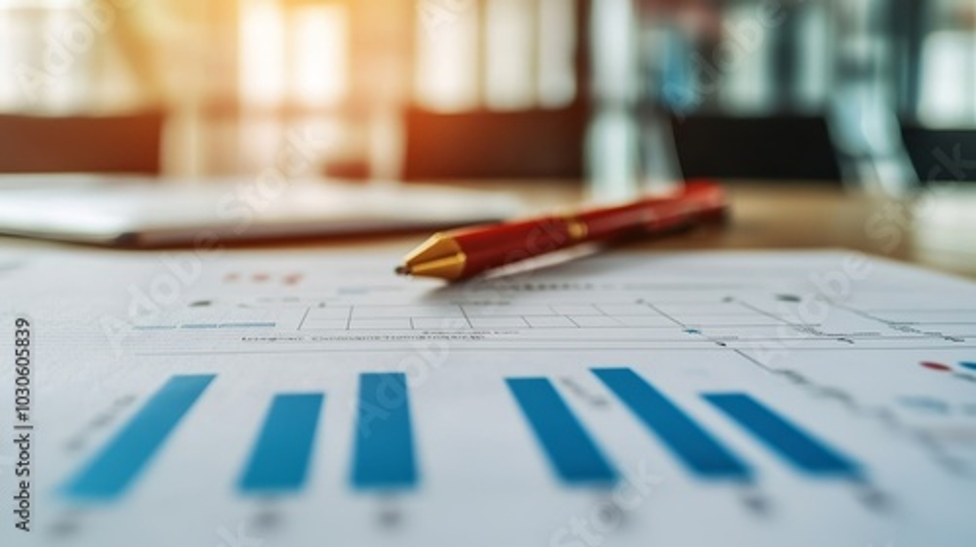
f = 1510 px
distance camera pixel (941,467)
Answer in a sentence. The camera sees pixel (941,467) at a depth of 29.3 centimeters.
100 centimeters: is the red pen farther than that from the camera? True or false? False
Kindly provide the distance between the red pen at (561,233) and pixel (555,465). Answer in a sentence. Going straight from the red pen at (561,233) to pixel (555,465) covers 24.2 centimeters.
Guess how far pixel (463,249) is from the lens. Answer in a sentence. In this image, the depth of pixel (463,249) is roughly 45.9 centimeters.
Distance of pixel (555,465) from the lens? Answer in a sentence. From the lens, pixel (555,465) is about 29.2 centimeters away.
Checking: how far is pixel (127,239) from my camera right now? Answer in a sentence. Pixel (127,239) has a depth from the camera of 57.5 centimeters.
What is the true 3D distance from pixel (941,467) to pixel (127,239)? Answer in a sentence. From pixel (941,467) to pixel (127,239) it is 36.4 centimeters.
